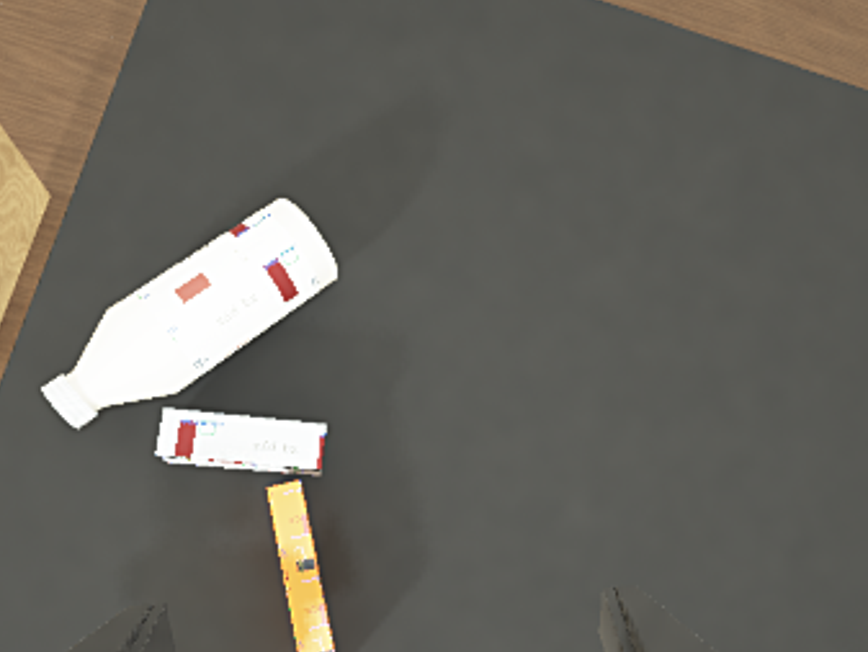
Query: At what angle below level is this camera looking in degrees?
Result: 70
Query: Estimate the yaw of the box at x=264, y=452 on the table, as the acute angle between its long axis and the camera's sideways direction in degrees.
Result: 5
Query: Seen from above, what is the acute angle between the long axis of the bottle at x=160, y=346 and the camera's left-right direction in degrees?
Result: 41
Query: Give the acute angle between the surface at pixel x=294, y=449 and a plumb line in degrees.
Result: 90
